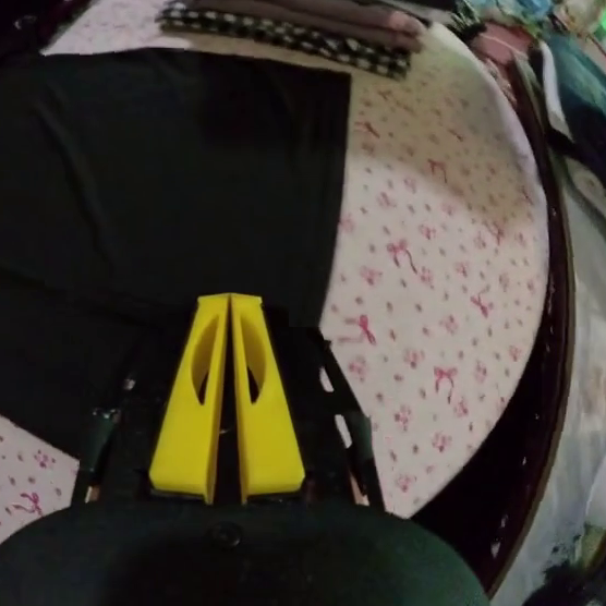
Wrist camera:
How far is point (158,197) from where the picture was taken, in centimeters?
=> 27.3 centimeters.
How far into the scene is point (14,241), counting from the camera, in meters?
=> 0.226 meters.
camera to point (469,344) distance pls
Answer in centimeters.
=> 30.5 centimeters.
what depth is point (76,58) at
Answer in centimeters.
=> 30.0 centimeters.
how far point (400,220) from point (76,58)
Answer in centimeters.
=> 54.4 centimeters.
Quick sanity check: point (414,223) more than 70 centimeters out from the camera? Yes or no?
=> No.
